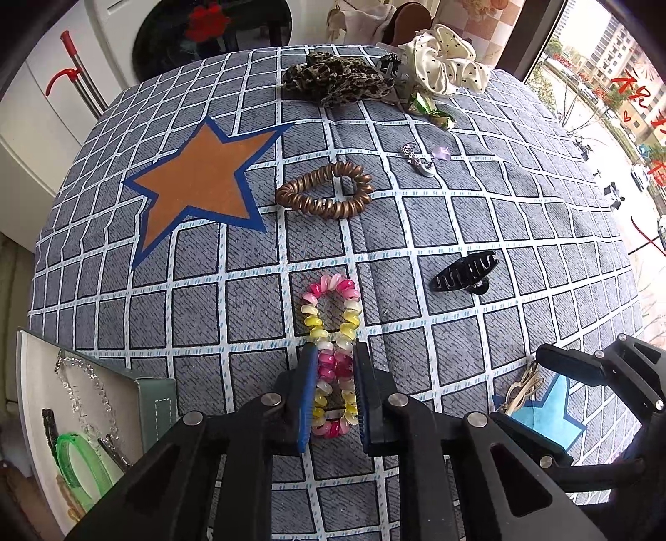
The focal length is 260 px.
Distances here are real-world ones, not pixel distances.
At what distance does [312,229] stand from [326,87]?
13.8 centimetres

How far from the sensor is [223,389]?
0.13 m

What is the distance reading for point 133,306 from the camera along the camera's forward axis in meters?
0.14

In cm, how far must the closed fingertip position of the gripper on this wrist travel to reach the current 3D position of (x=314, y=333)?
1.5

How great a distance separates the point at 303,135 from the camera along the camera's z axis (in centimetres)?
17.7

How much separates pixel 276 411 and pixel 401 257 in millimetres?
114

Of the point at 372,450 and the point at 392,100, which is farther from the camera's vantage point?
the point at 392,100

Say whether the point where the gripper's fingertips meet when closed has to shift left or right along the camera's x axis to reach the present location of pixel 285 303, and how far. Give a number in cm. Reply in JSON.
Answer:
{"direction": "left", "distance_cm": 2.8}

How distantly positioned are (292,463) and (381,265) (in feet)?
0.42

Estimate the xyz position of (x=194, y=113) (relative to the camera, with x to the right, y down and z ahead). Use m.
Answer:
(-0.148, -0.178, 0.194)

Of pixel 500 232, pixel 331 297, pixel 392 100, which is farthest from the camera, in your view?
pixel 392 100

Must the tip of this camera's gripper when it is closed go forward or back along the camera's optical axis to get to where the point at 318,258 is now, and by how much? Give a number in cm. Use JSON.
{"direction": "forward", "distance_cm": 2.1}

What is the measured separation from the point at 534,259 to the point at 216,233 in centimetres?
23.8

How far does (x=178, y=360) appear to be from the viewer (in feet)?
0.42

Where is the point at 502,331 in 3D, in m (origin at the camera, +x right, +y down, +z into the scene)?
(0.110, 0.031, 0.143)

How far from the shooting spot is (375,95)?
0.16 metres

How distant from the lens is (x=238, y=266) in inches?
5.83

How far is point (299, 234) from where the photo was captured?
15.6 centimetres

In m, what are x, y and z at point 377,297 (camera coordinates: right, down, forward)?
(0.024, 0.007, 0.145)

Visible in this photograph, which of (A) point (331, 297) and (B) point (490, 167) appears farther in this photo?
(B) point (490, 167)

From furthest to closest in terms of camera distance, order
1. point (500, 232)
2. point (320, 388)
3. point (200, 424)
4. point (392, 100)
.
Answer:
1. point (392, 100)
2. point (500, 232)
3. point (320, 388)
4. point (200, 424)

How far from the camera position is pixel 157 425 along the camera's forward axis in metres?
0.10

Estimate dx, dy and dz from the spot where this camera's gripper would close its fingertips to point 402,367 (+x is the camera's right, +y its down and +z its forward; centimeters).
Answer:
(3.7, 1.2, 0.4)

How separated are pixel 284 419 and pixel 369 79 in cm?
21.6

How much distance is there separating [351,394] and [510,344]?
0.364ft

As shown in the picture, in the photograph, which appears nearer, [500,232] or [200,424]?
[200,424]

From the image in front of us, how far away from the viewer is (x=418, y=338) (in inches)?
5.49
